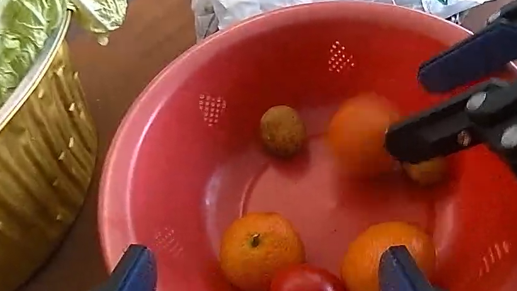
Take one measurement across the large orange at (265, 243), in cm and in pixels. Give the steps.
True size ≈ 3.6 cm
Endpoints: (226, 277), (290, 223)
Size in pixels = √((290 - 226)² + (277 - 223)²) = 84 px
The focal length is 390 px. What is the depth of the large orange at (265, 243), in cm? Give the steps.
Depth = focal length × true size / size in pixels = 390 × 3.6 / 84 = 16.7 cm
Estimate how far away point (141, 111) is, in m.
0.179
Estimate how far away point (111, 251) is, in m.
0.134
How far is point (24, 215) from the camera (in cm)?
17.2
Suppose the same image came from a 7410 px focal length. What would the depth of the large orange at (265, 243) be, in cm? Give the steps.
Depth = focal length × true size / size in pixels = 7410 × 3.6 / 84 = 317.6 cm
